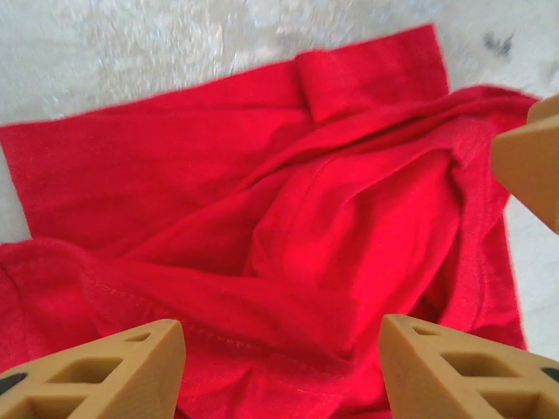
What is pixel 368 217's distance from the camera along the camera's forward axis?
0.530 feet

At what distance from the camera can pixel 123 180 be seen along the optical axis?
144 mm

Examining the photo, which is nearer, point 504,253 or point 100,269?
point 100,269

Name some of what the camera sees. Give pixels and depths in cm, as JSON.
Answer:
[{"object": "tan block", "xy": [531, 166], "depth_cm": 10.4}]

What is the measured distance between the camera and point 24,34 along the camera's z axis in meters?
0.138

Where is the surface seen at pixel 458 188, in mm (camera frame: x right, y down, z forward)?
(96, -10, 179)

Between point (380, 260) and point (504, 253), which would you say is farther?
point (504, 253)

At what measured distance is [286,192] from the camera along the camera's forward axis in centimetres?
14.7

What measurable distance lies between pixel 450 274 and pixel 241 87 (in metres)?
0.148

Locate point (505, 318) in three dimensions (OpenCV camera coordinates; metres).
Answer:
(0.137, 0.066, 0.201)

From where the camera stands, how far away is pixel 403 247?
168 mm

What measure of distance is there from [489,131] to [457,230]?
5.3cm

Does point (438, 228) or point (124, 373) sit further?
point (438, 228)

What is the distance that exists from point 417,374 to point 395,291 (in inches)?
4.01

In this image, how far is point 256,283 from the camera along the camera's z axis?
133 mm

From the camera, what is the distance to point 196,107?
0.524ft

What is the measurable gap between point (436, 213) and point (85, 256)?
163 millimetres

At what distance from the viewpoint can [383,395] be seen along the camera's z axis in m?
0.167
